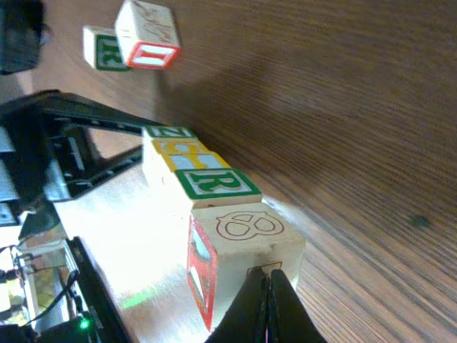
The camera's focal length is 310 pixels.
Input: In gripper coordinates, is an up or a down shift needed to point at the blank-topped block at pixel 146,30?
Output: up
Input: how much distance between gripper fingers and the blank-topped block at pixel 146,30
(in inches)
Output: 7.0 inches
